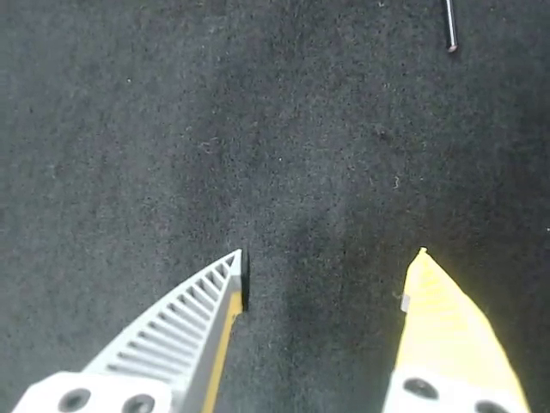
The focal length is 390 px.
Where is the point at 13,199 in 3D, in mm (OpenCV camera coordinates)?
(-110, -1, 171)

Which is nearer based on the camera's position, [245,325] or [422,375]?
[422,375]

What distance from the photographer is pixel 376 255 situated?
5.99 inches

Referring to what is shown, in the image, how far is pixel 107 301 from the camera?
0.162 meters

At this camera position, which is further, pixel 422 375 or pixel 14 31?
pixel 14 31

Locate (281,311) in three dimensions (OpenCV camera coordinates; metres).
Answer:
(0.006, 0.044, 0.154)

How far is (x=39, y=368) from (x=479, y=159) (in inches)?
7.73

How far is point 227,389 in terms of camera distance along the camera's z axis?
15.3 centimetres

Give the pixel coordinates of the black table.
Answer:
(258, 130)

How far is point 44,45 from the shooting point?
0.178m

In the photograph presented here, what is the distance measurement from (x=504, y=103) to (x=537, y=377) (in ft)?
0.338

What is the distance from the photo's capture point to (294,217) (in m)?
0.157

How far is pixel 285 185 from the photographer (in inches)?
6.25

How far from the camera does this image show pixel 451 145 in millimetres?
153

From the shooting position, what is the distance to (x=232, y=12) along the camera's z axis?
16.9 centimetres

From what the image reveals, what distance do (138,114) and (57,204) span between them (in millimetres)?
52

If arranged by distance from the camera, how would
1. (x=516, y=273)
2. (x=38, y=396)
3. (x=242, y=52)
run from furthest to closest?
(x=242, y=52) → (x=516, y=273) → (x=38, y=396)

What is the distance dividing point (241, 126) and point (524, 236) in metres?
0.117
